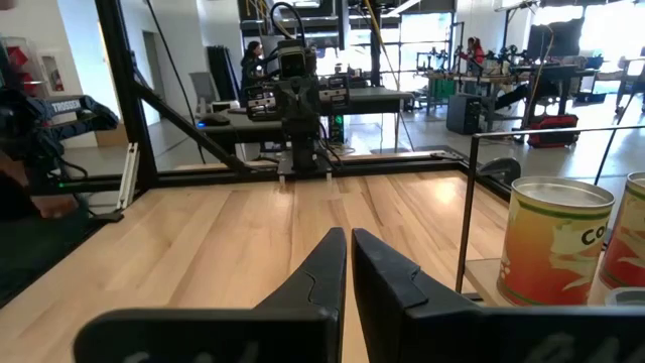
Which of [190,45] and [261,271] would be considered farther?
[190,45]

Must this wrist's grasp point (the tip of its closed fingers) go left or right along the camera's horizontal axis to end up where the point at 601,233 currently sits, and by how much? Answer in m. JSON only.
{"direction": "right", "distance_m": 0.197}

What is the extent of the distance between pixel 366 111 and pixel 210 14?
163.03 inches

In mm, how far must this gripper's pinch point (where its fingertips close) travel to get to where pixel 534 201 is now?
206

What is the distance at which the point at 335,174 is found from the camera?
2.565 feet

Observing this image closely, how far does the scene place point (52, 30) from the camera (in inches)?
156.71

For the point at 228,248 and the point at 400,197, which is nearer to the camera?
the point at 228,248

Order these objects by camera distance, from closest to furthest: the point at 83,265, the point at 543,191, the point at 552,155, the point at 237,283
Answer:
the point at 543,191, the point at 237,283, the point at 83,265, the point at 552,155

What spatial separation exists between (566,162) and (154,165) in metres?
3.770

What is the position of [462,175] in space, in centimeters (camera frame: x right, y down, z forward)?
(32.3, -1.9, 74.5)

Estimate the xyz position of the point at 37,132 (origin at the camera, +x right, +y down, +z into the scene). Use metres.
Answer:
(-0.638, -0.117, 0.734)

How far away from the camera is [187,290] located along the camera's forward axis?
0.392 meters

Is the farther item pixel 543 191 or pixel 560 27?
pixel 560 27

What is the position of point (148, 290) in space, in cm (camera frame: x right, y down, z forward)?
(-20.7, 12.9, 39.4)

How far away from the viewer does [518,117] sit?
13.445ft

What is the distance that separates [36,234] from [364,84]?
49.92 inches

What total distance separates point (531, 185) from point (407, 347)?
0.887ft

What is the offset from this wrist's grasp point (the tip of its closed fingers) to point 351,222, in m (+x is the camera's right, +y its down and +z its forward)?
(0.041, 0.045, 0.435)

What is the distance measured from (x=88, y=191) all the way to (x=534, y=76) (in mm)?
4354

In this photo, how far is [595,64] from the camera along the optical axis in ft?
12.709

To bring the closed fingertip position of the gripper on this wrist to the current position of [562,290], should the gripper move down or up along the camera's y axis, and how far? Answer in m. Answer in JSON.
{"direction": "down", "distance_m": 0.065}

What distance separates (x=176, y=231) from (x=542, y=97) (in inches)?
177.26

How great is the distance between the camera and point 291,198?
26.10 inches

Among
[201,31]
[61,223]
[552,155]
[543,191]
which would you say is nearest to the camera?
[543,191]

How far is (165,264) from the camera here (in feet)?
1.471

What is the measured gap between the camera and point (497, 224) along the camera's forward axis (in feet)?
1.688

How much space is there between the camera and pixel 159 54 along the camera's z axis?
14.838 feet
